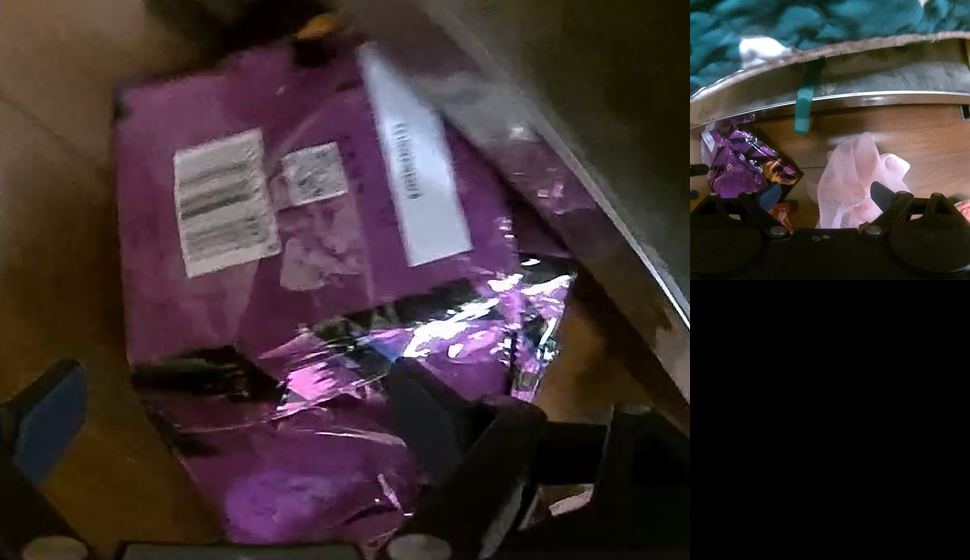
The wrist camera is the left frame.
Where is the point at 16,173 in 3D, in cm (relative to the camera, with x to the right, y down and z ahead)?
(-9.8, -3.1, 16.8)

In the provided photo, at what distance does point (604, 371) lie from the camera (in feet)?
0.973

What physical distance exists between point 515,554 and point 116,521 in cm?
18.9

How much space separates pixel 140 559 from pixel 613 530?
5.4cm

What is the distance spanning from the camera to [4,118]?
6.39 inches

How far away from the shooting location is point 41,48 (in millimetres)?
163

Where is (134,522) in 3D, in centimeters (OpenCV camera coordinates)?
(-7.5, 9.3, 21.3)

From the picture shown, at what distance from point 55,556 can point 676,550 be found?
0.230 feet

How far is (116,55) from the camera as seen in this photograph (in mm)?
174

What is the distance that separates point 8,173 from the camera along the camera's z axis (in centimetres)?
16.6

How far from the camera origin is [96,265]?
184mm

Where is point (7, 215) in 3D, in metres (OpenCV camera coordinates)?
(-0.102, -0.019, 0.169)

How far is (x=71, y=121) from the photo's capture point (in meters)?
0.172

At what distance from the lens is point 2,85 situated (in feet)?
0.524

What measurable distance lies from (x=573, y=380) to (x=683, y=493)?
0.761 feet

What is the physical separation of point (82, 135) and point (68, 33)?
0.106 feet

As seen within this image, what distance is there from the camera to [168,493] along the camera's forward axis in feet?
0.709
